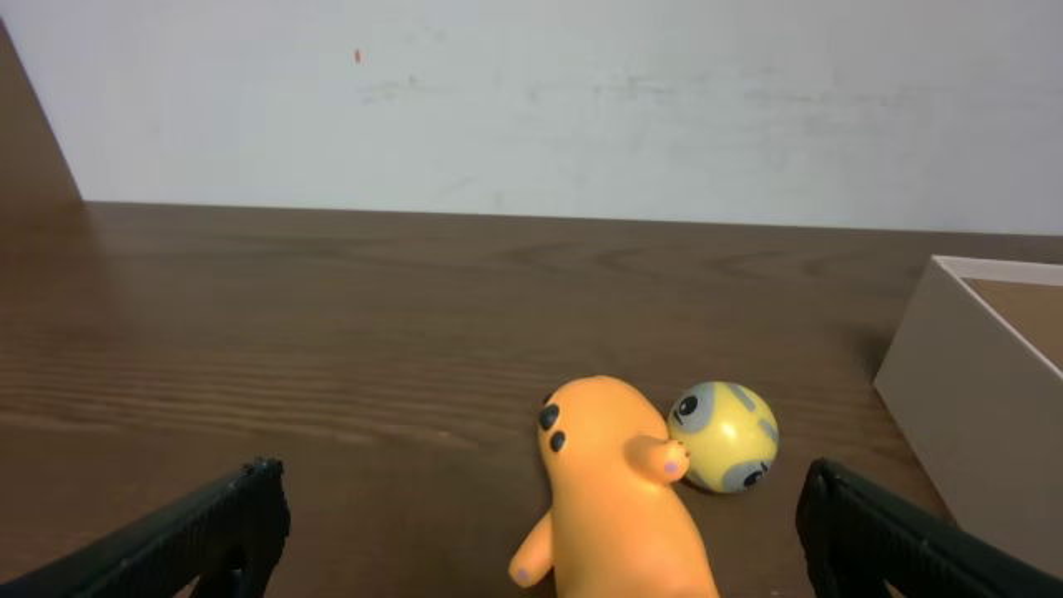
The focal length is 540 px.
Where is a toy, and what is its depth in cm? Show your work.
Pixel: (721, 421)
Opposite edges: (702, 382), (748, 485)
Size in the image = sqrt((748 - 702)^2 + (485 - 382)^2) = 113 px
Physical size: about 5.8 cm
Distance = focal length * physical size / size in the image = 540 * 5.8 / 113 = 27.7 cm
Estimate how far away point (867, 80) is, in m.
0.53
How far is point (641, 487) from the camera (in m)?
0.22
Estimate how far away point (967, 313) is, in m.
0.28
